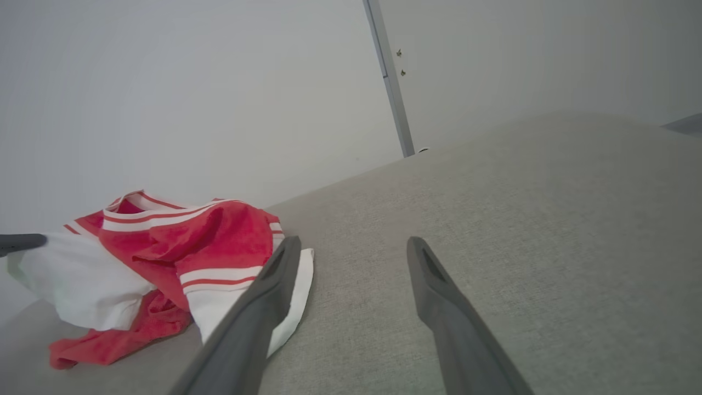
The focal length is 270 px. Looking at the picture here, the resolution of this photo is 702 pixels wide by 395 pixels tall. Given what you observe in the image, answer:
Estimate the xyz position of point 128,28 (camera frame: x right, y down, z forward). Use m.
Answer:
(-0.374, -0.285, 0.442)

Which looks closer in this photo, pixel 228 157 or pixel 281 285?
pixel 281 285

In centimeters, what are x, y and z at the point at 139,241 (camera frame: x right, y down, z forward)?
(-16.8, 3.5, 21.5)

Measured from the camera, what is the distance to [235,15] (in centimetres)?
45.2

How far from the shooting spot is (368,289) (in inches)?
8.29

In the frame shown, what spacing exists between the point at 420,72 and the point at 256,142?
1.218 ft

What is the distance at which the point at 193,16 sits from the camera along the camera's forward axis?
44.6cm

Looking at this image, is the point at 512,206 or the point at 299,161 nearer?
the point at 512,206

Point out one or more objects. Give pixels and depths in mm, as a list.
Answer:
- garment (164,252): 205 mm

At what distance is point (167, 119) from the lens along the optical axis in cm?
51.9

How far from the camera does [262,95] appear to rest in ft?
1.696

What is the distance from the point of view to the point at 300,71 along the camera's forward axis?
50.4cm

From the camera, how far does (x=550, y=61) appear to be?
0.564 m

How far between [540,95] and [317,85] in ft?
1.635

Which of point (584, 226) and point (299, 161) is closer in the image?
point (584, 226)

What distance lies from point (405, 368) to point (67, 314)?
25.8cm

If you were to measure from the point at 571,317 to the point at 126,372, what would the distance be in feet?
1.103

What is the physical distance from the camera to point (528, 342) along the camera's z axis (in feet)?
0.491
